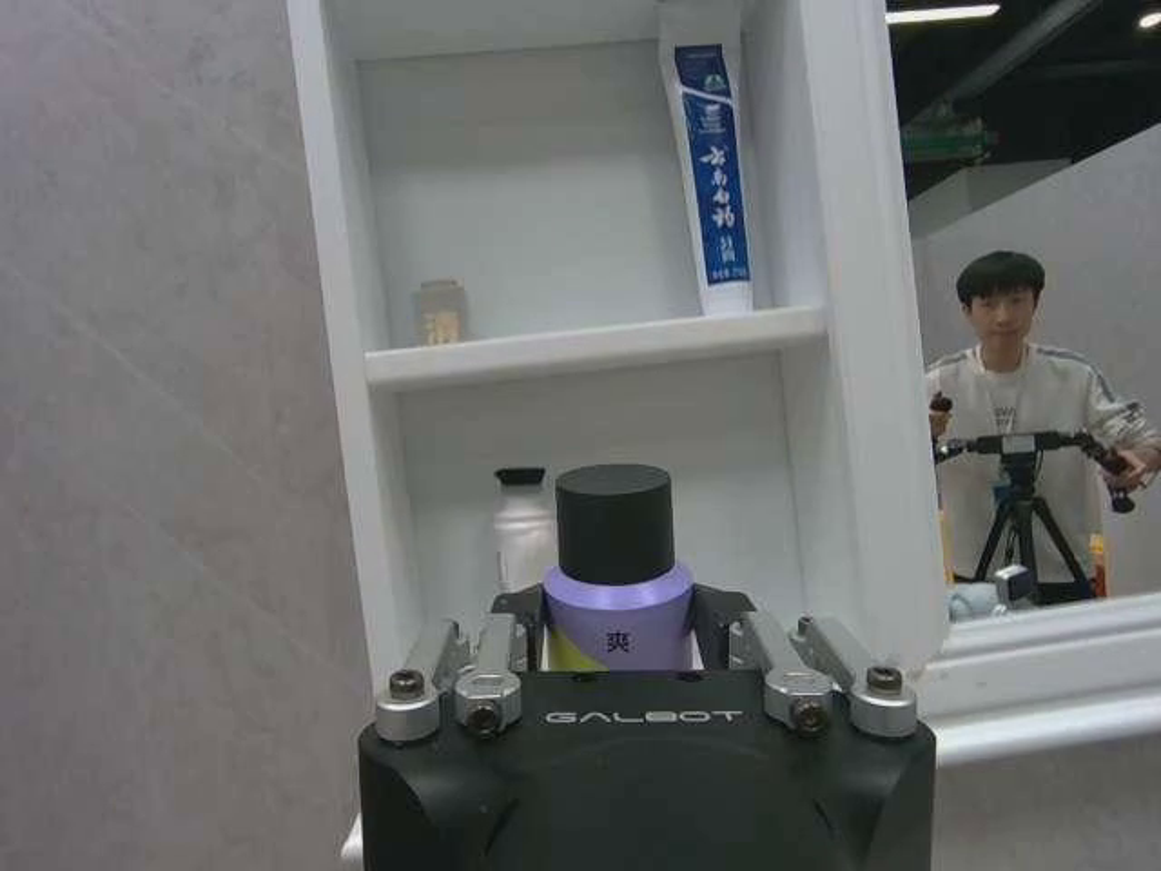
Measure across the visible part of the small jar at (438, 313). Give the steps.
True size ≈ 2.8 cm
Edge pixels: (418, 313), (465, 313)
Size in the image = 465 − 418 = 47 px
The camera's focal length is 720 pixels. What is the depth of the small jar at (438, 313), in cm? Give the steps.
Distance = focal length × true size / size in the image = 720 × 2.8 / 47 = 42.9 cm
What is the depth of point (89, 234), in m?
0.48
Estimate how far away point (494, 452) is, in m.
0.49
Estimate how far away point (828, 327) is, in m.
0.40
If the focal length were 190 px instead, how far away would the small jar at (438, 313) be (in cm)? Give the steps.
Distance = focal length × true size / size in the image = 190 × 2.8 / 47 = 11.3 cm
